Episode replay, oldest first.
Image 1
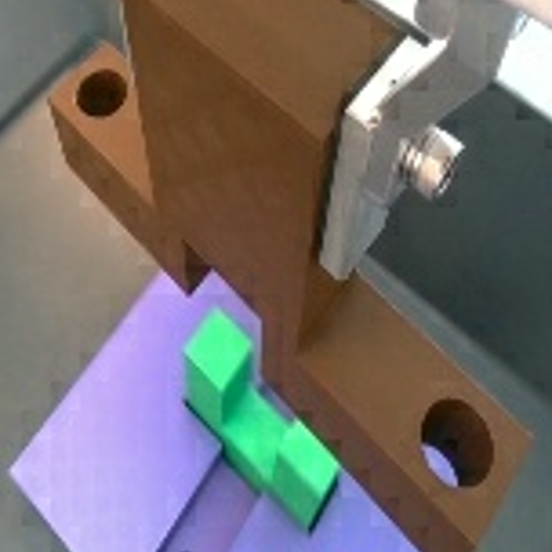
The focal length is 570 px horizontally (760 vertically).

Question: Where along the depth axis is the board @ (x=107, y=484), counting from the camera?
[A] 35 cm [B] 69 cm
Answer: [A] 35 cm

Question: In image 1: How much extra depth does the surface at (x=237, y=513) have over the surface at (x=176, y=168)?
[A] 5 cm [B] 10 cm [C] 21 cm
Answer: [C] 21 cm

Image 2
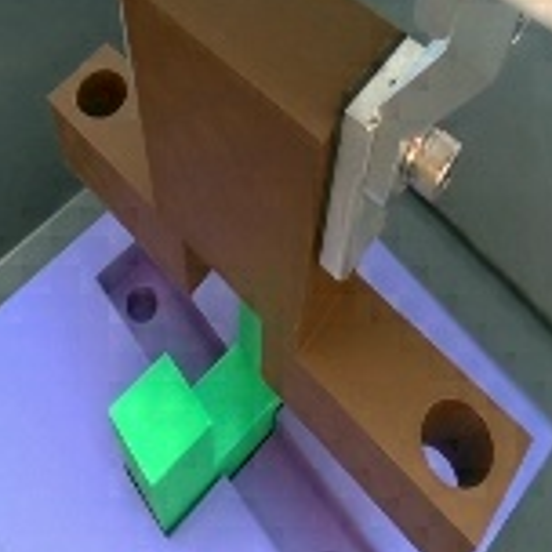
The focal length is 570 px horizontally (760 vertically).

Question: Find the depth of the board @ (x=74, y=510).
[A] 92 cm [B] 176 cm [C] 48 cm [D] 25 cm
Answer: [D] 25 cm

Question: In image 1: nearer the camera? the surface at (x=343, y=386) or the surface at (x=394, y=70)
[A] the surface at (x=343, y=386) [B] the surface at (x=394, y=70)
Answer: [B] the surface at (x=394, y=70)

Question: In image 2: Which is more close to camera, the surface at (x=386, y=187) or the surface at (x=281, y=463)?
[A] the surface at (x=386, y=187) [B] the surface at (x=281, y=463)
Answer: [A] the surface at (x=386, y=187)

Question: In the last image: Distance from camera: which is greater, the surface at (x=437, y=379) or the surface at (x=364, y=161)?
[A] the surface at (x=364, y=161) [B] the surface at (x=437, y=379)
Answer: [B] the surface at (x=437, y=379)

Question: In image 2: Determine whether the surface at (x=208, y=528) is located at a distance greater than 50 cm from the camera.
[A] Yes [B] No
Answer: [B] No

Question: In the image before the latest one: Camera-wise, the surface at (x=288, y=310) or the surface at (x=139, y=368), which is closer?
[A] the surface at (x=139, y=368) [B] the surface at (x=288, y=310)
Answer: [B] the surface at (x=288, y=310)

